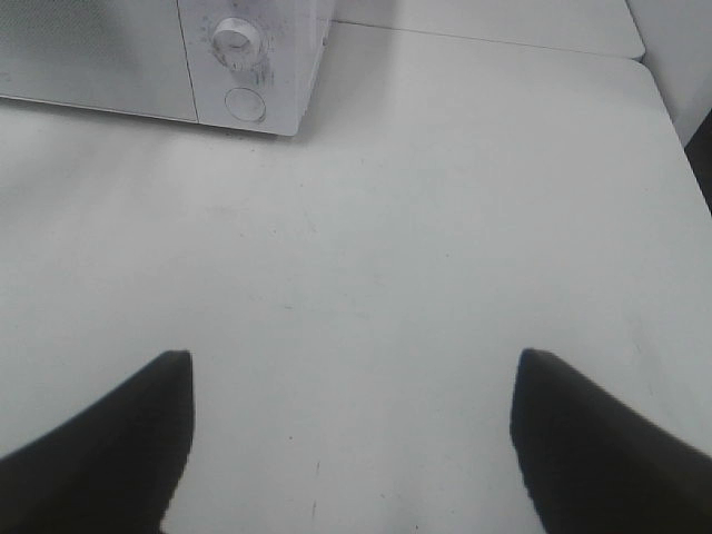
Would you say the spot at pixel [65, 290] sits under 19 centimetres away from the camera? No.
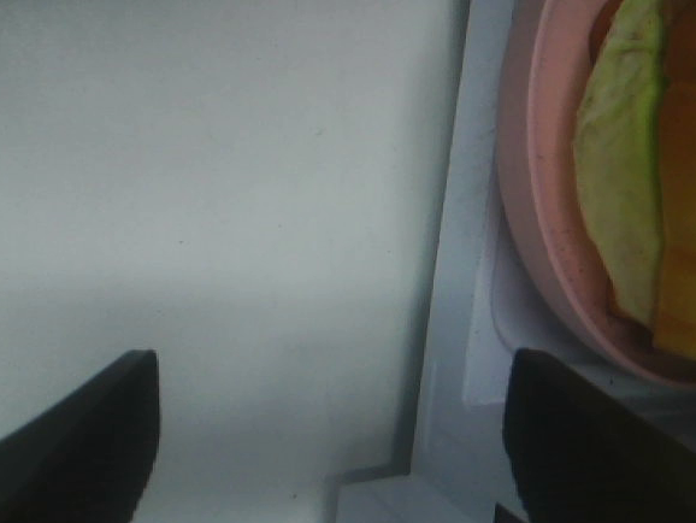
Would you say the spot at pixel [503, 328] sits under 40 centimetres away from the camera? Yes.
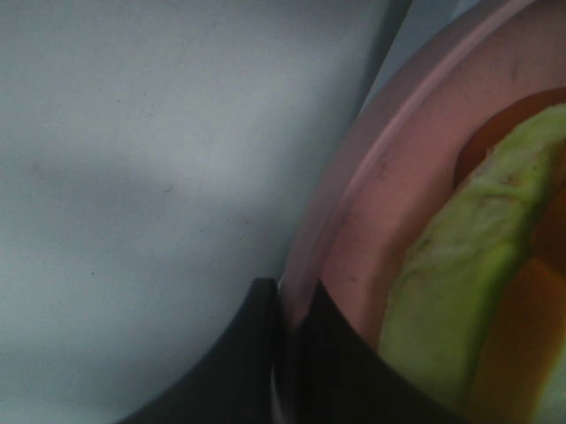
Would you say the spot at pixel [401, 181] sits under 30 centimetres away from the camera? Yes.
